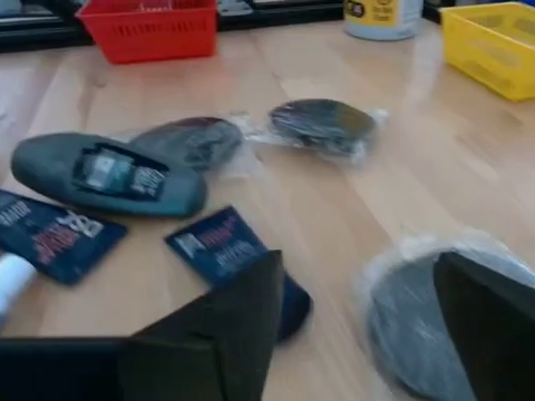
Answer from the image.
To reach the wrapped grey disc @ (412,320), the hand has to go right.
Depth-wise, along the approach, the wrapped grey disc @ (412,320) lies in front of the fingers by 4.4 centimetres.
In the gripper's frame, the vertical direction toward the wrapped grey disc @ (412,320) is down.
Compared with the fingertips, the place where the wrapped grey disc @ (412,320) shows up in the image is lower.
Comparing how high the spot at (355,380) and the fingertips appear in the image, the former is lower.
